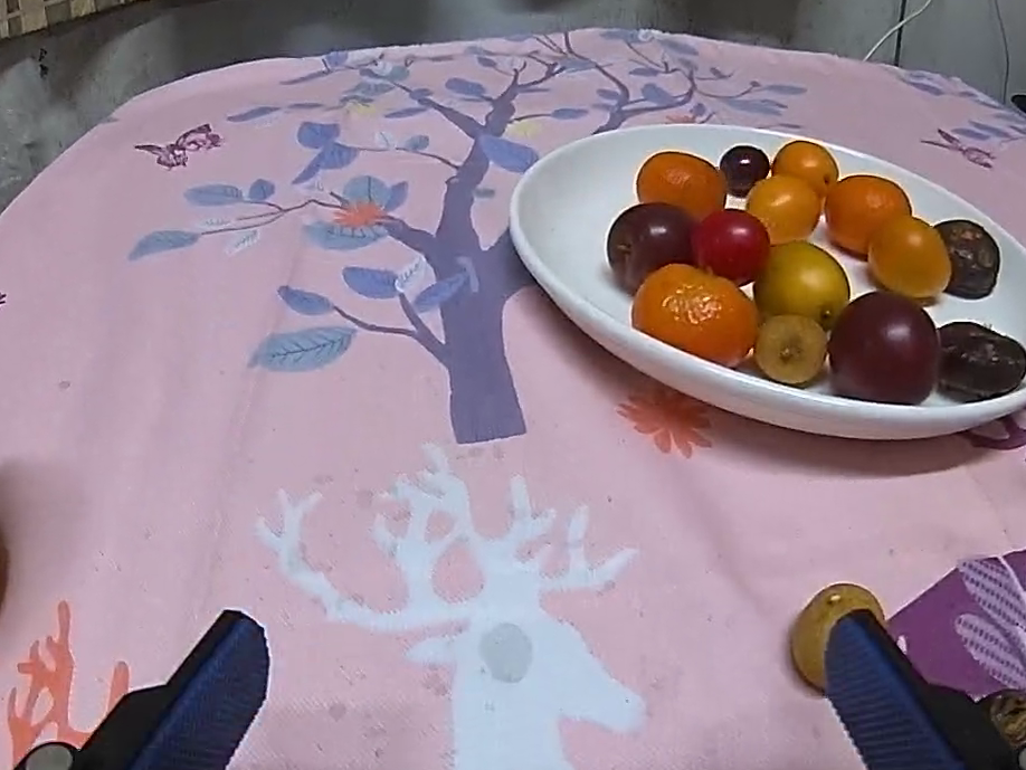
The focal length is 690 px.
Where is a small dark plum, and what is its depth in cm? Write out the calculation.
Pixel: (651, 235)
Edge pixels: (608, 262), (691, 218)
Span in the image = √((691 − 608)² + (262 − 218)²) = 94 px
Actual span ≈ 3.8 cm
Depth = focal length × actual span ÷ span in the image = 690 × 3.8 ÷ 94 = 27.9 cm
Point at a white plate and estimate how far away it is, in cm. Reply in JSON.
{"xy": [569, 199], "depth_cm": 31.8}
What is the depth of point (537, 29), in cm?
94.7
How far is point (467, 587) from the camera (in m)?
0.185
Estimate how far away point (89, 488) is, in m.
0.202
